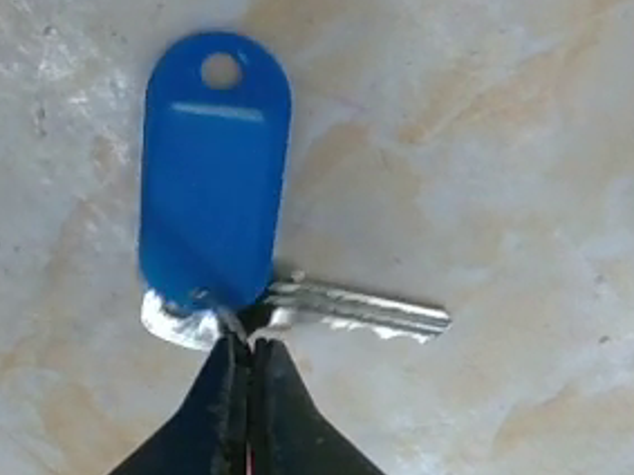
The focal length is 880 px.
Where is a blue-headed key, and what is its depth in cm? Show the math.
Pixel: (216, 115)
Edges: (141, 168), (282, 175)
Span in pixels = sqrt((282 - 141)^2 + (175 - 168)^2) = 141 px
Physical span ≈ 2.2 cm
Depth = focal length * physical span / span in pixels = 880 * 2.2 / 141 = 13.7 cm
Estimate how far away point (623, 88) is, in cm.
12.9
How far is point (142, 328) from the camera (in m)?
0.158
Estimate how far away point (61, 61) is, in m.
0.130
